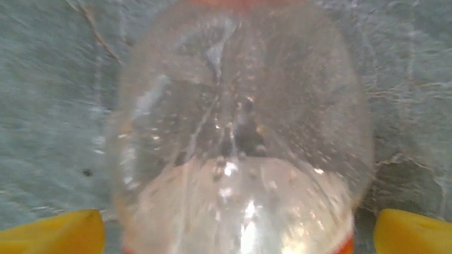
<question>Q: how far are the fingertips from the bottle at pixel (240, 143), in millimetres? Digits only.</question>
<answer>33</answer>
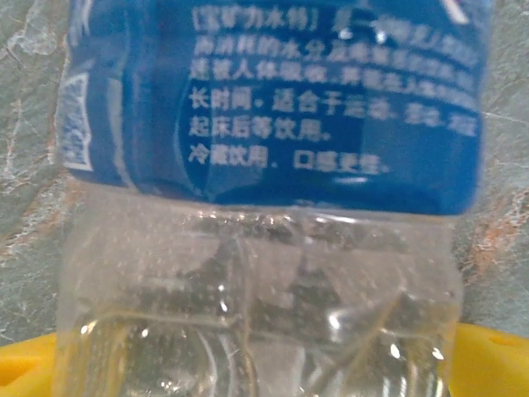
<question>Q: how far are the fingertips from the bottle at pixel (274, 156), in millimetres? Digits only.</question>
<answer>49</answer>
